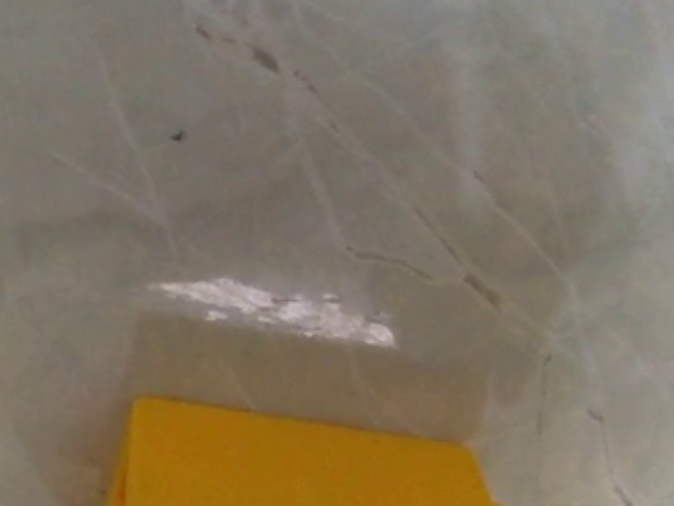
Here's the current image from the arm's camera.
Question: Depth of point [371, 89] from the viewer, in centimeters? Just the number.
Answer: 6.9

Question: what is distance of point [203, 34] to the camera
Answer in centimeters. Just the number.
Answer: 6.4

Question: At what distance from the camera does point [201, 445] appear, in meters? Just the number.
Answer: 0.080

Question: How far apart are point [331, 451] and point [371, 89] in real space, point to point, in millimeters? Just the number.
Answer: 38

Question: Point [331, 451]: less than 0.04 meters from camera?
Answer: no

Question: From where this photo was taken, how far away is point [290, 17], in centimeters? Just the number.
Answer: 6.4

